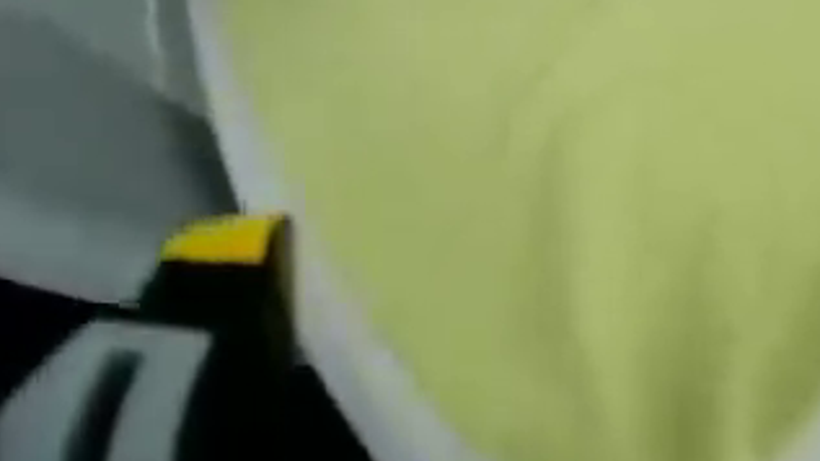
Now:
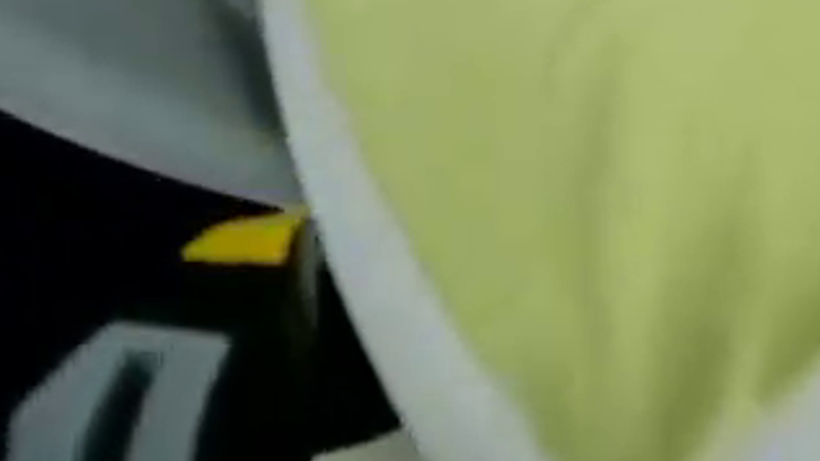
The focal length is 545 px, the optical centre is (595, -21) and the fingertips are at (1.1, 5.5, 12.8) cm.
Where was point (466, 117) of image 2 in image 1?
[422, 217]
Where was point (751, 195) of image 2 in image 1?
[720, 249]
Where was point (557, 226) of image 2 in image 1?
[526, 313]
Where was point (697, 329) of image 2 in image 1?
[682, 392]
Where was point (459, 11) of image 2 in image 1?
[399, 108]
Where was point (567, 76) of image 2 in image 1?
[515, 159]
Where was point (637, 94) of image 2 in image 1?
[587, 167]
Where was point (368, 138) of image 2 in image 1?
[332, 248]
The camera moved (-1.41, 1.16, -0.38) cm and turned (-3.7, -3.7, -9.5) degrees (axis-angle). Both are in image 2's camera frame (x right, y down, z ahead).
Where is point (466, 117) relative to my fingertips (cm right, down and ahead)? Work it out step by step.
Match in image 1: (422, 217)
Lens distortion: too large to triangulate
Depth ≈ 16.6 cm
Right of the camera ≈ -4.1 cm
Down from the camera ≈ 4.4 cm
From the fingertips = (right, down, depth) − fingertips = (-4.1, 4.4, 16.6) − (1.1, 5.5, 12.8) = (-5.2, -1.1, 3.8) cm
Between the fingers? no
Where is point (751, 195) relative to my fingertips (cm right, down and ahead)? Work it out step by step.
Match in image 1: (720, 249)
Lens distortion: too large to triangulate
Depth ≈ 14.3 cm
Right of the camera ≈ 4.4 cm
Down from the camera ≈ 6.2 cm
From the fingertips = (right, down, depth) − fingertips = (4.4, 6.2, 14.3) − (1.1, 5.5, 12.8) = (3.3, 0.7, 1.5) cm
Between the fingers? no
